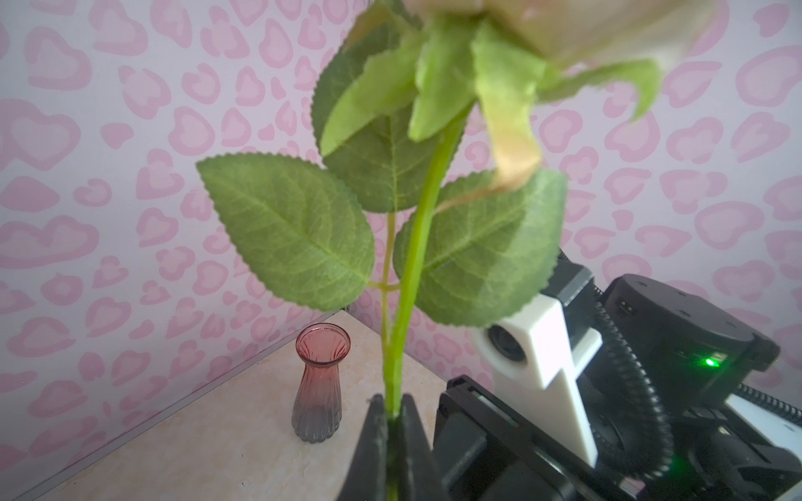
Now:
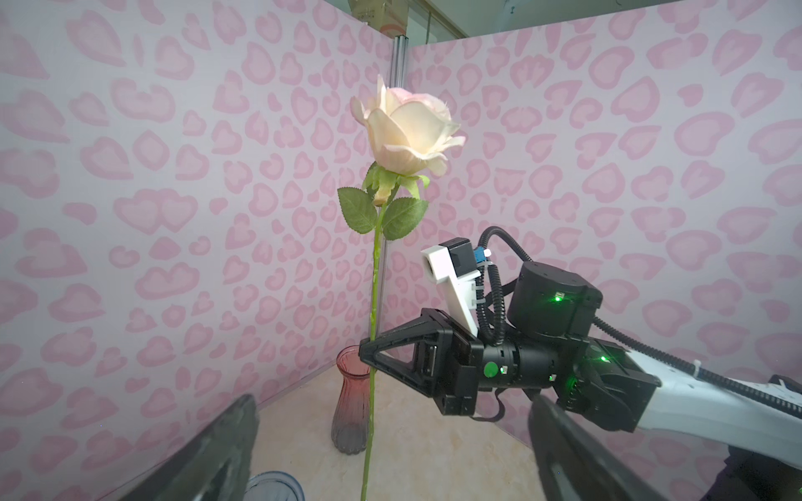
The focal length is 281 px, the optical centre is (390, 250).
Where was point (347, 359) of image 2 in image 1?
[311, 338]
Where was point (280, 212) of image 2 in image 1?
[218, 151]
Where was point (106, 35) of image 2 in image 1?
out of view
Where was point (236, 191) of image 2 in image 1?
[146, 116]
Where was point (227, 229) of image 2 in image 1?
[137, 171]
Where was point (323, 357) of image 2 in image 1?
[285, 327]
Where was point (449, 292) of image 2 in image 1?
moved
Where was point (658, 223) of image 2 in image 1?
[691, 192]
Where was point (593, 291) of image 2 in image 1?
moved
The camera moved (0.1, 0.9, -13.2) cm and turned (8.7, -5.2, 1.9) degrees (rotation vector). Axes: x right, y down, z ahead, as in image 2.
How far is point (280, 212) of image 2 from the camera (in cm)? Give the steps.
Same point in image 1: (218, 151)
Lens distortion: small
Without the rotation = (218, 151) rotated by (-8.7, 5.2, -1.9) degrees = (255, 205)
Parallax in x = 255 - 280 = -25 px
Pixels from centre = 255 - 390 = -135 px
Depth = (focal length * move right - pixels from centre * move ahead) / parallax = (281 * 0.1 - (-135) * (-13.2)) / (-25) = (28.1 - 1782) / (-25) = -1753.9 / (-25) = 70.2 cm
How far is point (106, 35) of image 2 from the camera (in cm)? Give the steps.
Same point in image 1: out of view, so can't triangulate
Depth: about 42.0 cm
